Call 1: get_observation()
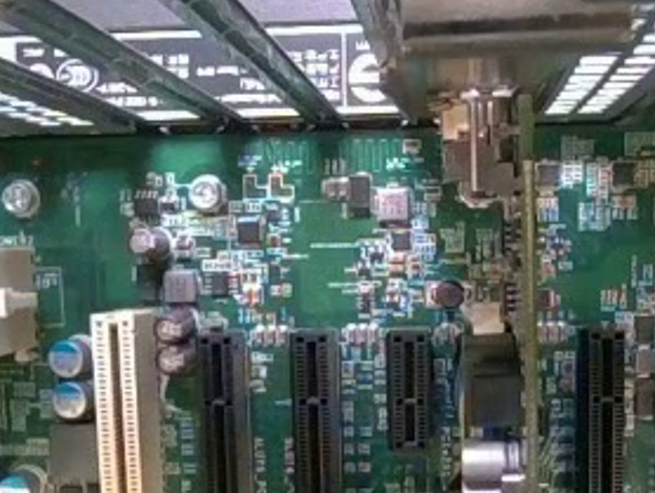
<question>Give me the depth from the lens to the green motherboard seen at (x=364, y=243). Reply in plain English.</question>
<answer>I'd say 20.3 centimetres.</answer>
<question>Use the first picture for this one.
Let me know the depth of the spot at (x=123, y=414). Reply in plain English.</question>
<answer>Its depth is about 19.7 centimetres.</answer>
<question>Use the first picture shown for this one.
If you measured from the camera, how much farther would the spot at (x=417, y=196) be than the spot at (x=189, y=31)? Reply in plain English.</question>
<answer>That's about 7.5 centimetres.</answer>
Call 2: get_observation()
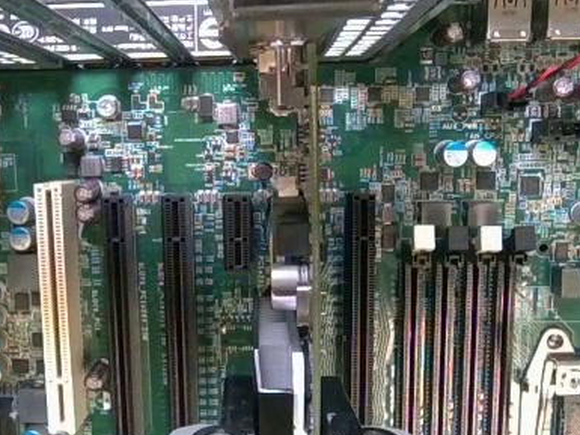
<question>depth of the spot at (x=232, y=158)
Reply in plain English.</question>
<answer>Somewhere near 20.0 centimetres.</answer>
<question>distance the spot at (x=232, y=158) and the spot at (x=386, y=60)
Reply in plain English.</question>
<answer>I'd say 6.0 centimetres.</answer>
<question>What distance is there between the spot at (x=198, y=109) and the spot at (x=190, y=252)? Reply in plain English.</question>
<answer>That's roughly 4.9 centimetres.</answer>
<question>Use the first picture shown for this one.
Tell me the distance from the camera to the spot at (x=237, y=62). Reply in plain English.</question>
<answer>Somewhere near 14.3 centimetres.</answer>
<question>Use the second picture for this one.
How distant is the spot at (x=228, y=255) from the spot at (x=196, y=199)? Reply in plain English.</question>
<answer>Looks like 2.2 centimetres.</answer>
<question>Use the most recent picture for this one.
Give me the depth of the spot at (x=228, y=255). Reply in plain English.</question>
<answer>I'd say 20.1 centimetres.</answer>
